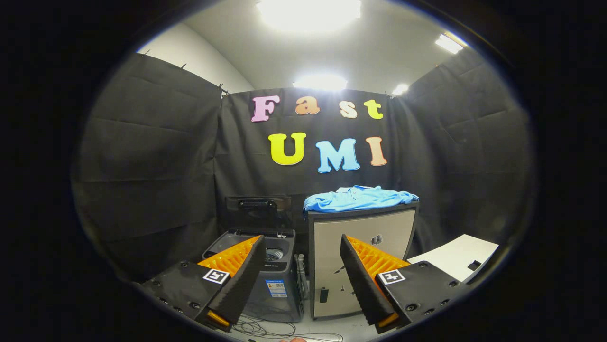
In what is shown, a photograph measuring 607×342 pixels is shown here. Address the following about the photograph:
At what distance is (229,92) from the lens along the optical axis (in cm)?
137.1

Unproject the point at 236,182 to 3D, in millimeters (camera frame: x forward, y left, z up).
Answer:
(1146, 556, -47)

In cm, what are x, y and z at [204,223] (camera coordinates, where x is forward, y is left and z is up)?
(92.3, 75.9, -38.7)

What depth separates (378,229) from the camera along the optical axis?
427mm

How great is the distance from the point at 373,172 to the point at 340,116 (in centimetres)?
66.4

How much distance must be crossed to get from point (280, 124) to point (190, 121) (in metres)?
0.776

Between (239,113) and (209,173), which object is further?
(239,113)

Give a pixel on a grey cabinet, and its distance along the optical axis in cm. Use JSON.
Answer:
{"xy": [330, 246], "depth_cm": 43.6}

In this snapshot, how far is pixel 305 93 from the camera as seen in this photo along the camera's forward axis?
1.342m

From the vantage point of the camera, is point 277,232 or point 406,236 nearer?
point 406,236

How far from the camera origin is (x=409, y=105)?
43.64 inches

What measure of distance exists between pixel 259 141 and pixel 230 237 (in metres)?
0.912

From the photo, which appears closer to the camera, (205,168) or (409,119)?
(205,168)

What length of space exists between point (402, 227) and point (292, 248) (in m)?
0.452

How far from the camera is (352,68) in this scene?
2006 millimetres

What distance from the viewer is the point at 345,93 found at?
53.83 inches

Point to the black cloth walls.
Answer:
[151, 161]

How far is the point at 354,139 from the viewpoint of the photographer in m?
1.290

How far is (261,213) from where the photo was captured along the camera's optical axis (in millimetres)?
720

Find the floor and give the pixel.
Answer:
[327,327]
